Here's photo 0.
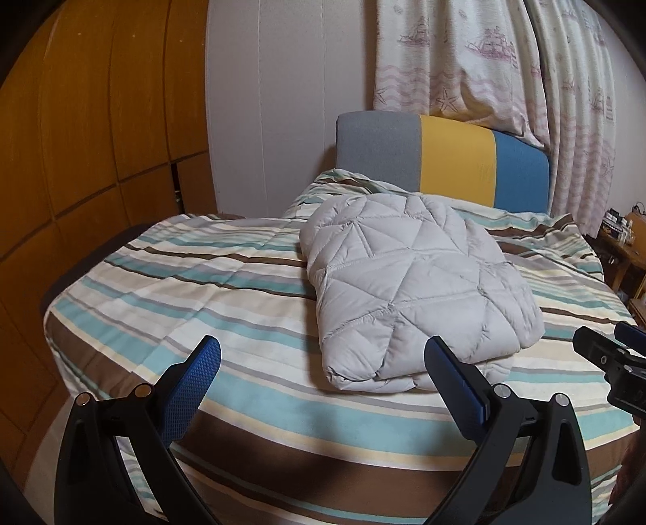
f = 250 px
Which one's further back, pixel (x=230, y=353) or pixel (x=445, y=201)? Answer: pixel (x=445, y=201)
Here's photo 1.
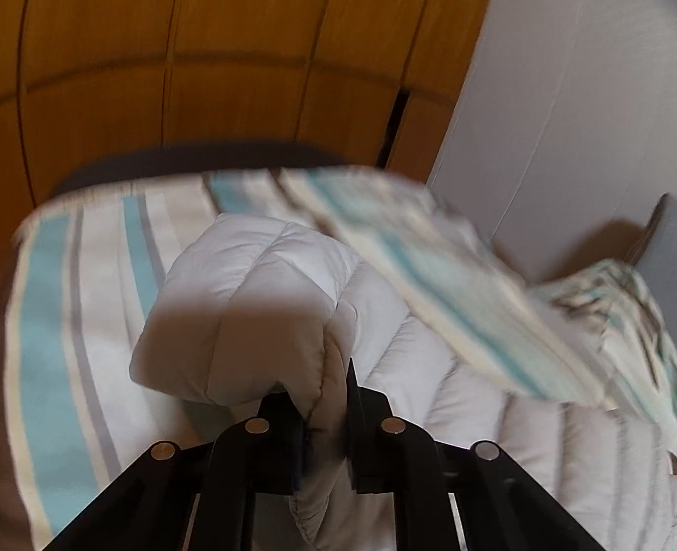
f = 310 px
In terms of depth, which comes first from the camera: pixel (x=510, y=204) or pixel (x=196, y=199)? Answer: pixel (x=196, y=199)
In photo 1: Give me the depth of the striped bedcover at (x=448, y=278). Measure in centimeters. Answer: about 29 cm
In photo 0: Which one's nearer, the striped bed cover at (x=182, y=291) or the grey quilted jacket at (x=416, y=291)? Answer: the grey quilted jacket
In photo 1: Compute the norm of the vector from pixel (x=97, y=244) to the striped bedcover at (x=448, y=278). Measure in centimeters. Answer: about 34 cm
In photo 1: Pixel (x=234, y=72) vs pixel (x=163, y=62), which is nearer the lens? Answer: pixel (x=163, y=62)
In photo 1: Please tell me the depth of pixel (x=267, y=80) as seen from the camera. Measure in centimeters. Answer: about 68 cm
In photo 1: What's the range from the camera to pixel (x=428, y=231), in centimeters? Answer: about 35 cm
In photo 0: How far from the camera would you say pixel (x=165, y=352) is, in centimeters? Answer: about 27 cm
